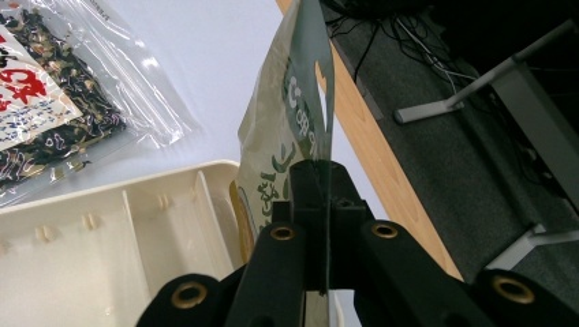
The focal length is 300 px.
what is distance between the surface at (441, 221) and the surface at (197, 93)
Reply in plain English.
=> Looks like 130.1cm.
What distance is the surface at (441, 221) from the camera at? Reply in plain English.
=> Looks like 129.8cm.
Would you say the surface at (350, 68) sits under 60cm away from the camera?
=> No
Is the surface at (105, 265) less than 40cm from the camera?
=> Yes
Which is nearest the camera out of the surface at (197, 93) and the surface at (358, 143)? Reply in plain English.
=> The surface at (197, 93).
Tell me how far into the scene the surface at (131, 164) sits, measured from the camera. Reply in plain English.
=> Maybe 24.1cm.
